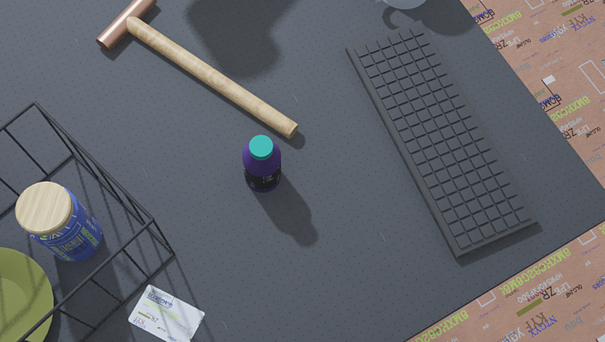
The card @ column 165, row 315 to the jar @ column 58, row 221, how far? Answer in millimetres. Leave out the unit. 197
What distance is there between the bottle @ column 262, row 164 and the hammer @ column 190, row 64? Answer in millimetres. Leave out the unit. 224
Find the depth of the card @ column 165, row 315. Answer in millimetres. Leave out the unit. 864
